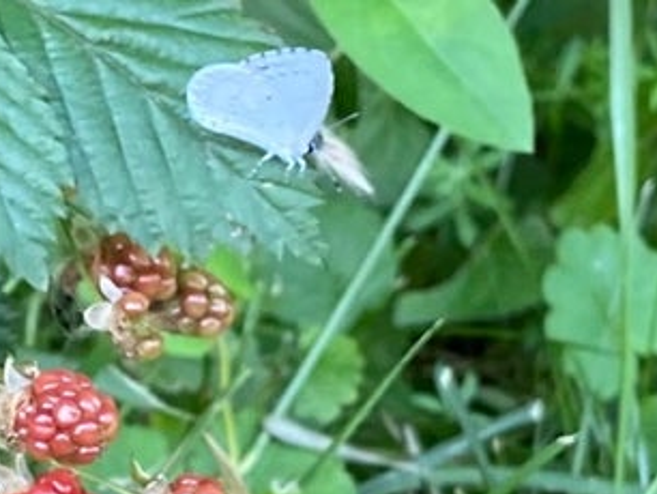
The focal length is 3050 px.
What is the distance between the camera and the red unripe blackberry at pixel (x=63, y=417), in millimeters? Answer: I'd say 331 mm.
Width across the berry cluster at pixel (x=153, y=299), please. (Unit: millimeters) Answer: About 16 mm across.
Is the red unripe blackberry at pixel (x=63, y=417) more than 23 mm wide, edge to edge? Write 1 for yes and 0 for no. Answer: 0
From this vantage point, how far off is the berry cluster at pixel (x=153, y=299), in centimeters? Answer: I'd estimate 35.7 cm.
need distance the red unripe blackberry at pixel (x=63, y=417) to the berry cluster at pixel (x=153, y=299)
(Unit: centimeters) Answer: Estimated: 3.0 cm.
